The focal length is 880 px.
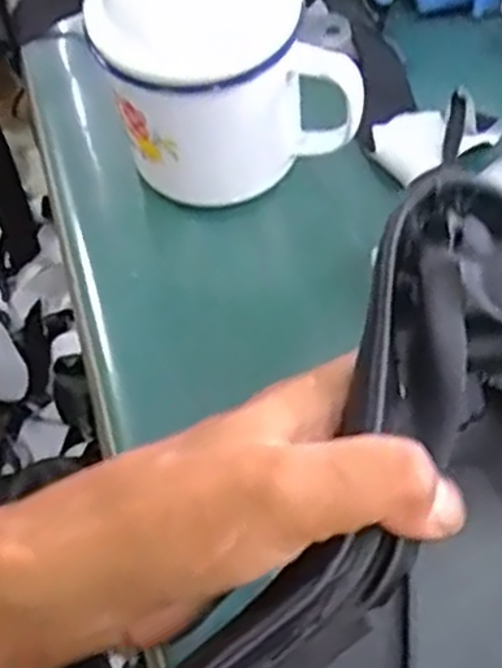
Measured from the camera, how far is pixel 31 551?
220mm

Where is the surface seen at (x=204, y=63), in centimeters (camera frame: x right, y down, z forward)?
(-1.7, -10.1, 32.9)

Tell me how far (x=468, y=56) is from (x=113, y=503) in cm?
32.4

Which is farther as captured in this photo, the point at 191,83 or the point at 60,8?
the point at 60,8

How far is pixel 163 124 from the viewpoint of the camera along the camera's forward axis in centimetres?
35.7

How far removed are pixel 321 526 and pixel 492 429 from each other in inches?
2.42

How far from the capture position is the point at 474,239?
246 mm

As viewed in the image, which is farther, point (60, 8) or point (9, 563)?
point (60, 8)

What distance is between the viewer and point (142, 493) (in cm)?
21.7

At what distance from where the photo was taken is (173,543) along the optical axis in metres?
0.208

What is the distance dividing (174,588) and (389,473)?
5.8 centimetres

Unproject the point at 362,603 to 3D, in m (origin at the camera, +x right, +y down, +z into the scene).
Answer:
(0.028, 0.068, 0.220)

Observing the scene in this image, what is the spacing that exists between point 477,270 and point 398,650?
0.339 feet

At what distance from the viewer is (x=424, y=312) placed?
0.239 meters

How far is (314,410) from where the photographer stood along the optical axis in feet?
0.778

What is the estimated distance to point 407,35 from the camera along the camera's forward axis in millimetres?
450

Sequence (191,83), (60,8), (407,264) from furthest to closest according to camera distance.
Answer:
(60,8) → (191,83) → (407,264)

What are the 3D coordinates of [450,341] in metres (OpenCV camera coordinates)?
(0.054, 0.002, 0.235)

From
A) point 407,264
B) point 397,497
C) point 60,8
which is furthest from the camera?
point 60,8

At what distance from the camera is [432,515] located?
0.693 feet

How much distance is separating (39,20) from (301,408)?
0.330 meters

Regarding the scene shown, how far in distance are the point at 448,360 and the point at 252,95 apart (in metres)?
0.164
